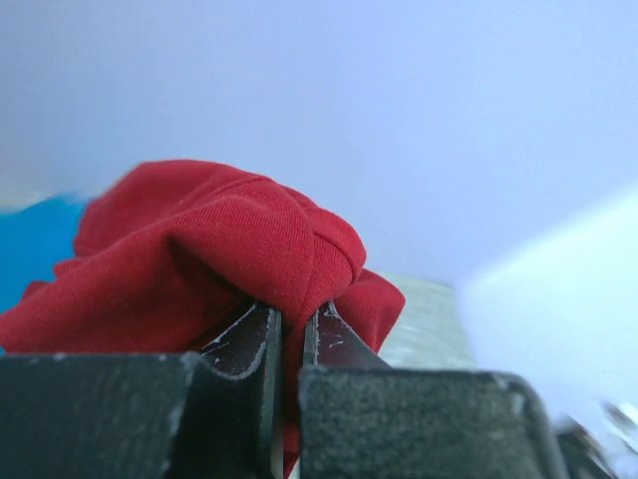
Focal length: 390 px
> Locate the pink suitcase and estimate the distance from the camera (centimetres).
no pink suitcase visible
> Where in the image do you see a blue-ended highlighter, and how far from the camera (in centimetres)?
blue-ended highlighter not visible
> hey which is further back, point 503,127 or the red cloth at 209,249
point 503,127
